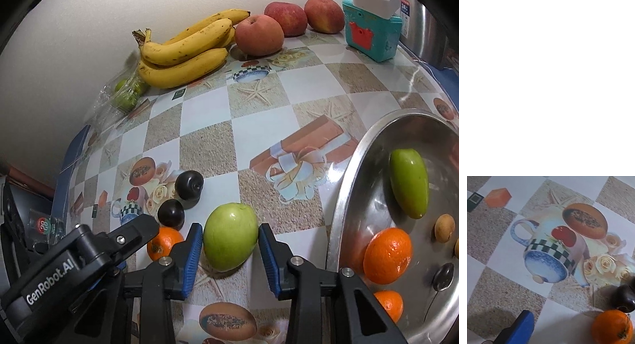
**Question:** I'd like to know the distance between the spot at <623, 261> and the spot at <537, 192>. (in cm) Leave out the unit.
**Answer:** 12.4

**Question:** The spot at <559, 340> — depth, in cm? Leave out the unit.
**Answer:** 12.8

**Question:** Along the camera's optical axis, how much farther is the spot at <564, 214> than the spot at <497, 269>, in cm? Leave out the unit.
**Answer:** 2.3

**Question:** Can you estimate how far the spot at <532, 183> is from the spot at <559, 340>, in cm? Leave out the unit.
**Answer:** 16.8

